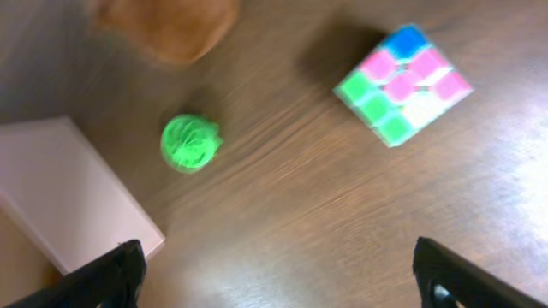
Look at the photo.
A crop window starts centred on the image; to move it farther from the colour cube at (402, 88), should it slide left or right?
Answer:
left
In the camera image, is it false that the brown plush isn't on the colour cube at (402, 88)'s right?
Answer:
no
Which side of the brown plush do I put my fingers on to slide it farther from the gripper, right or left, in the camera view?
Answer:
right
